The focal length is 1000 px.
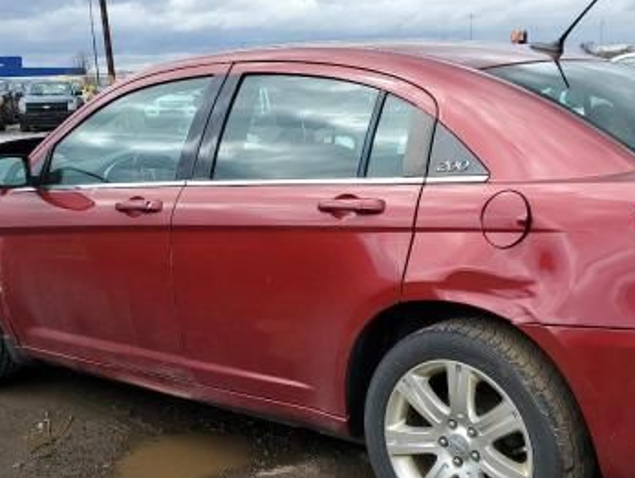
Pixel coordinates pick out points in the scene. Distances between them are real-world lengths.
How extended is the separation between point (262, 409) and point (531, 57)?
5.15 feet

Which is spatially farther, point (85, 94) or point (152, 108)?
point (85, 94)

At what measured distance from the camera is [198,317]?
3.67 m

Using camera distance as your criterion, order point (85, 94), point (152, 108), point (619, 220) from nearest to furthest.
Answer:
1. point (619, 220)
2. point (152, 108)
3. point (85, 94)

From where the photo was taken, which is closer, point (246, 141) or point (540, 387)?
point (540, 387)

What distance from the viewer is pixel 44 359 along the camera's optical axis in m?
4.58

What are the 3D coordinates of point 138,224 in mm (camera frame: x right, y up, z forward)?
(-671, 53, 3843)

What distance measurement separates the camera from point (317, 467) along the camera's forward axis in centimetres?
386

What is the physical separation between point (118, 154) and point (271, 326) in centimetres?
115

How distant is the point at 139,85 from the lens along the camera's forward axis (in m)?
4.13

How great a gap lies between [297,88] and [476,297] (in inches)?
44.4

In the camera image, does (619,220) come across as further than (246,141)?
No

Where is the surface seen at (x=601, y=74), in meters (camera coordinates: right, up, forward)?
(1.02, 0.59, 3.57)

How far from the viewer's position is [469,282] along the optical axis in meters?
2.85

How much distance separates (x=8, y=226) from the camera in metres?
4.52

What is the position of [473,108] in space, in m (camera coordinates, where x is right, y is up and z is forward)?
(0.47, 0.39, 3.03)

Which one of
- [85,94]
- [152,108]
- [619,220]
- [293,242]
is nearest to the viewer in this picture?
[619,220]

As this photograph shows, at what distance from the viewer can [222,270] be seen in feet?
11.6

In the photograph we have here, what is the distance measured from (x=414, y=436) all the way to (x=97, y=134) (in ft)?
6.53

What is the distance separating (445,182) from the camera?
297 centimetres

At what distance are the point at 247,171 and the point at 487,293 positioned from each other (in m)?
1.13

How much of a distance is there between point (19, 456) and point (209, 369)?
101 centimetres

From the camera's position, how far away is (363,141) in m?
3.28
